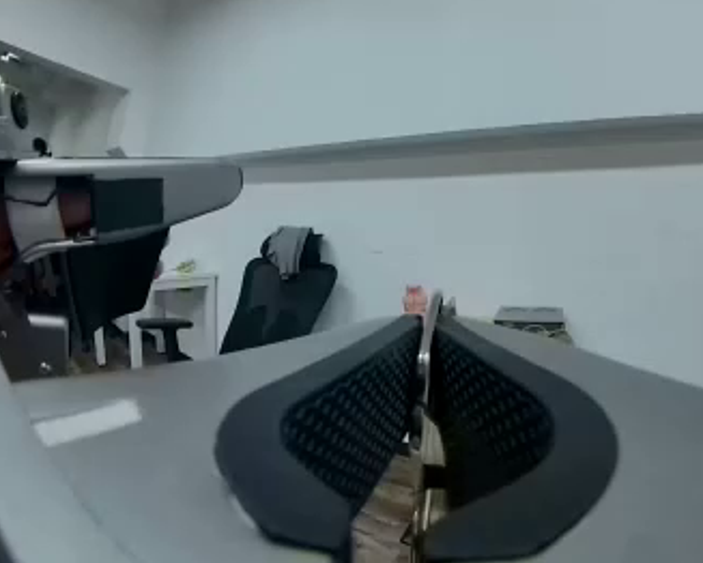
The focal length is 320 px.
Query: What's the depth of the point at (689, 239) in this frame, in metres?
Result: 0.822 m.
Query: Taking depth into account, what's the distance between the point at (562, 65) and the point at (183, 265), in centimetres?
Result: 271.8 cm.
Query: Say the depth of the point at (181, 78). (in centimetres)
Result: 226.1 cm.
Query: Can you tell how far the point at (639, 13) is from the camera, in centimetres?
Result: 60.9 cm.
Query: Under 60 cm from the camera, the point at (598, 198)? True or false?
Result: False.
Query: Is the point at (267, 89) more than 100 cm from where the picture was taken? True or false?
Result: True.
